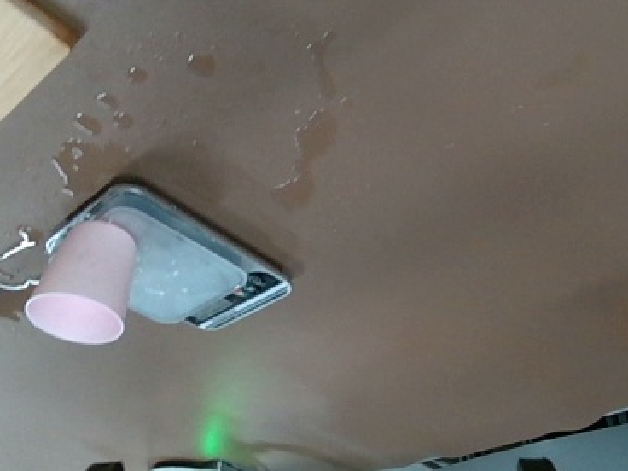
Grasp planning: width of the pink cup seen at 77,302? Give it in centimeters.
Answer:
6.7
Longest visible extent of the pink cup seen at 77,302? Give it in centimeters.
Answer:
10.1
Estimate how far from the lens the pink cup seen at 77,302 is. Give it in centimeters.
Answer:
52.0
